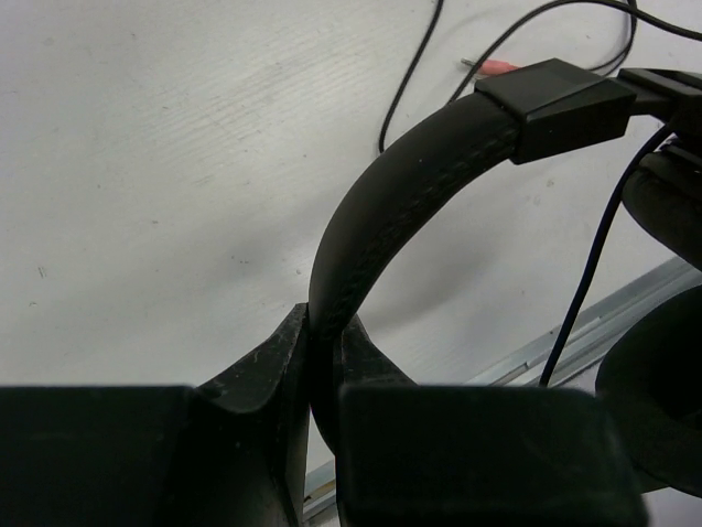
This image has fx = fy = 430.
Find out if pixel (239, 83) is farther than 20in from the camera Answer: No.
Give me the range from the camera to pixel (416, 275). Give it in inches. Answer: 11.7
Is pixel (164, 286) more than 24in from where the picture was taken? Answer: No.
